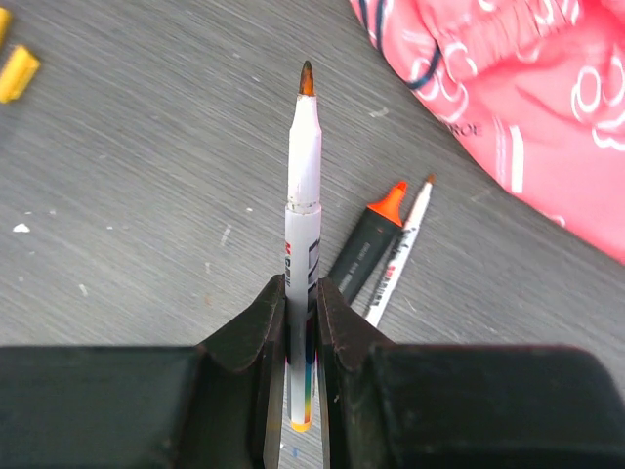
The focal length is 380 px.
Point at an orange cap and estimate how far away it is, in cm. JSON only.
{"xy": [387, 207], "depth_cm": 25.3}
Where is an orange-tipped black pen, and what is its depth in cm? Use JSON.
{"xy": [378, 225], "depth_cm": 25.1}
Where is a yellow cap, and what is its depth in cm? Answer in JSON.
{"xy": [20, 67], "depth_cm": 26.5}
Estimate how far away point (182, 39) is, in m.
0.267
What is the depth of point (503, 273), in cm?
26.5
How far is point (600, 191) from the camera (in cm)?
22.4
